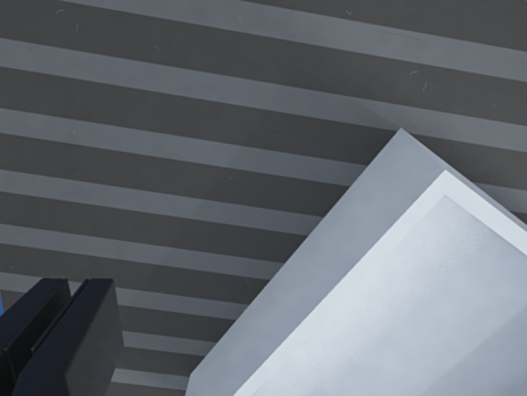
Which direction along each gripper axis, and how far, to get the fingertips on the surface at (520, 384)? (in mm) right: 209 millimeters, down: 168 millimeters, forward: 140 millimeters
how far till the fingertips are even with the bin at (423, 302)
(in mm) 139 millimeters
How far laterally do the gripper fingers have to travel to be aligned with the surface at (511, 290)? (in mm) right: 185 millimeters
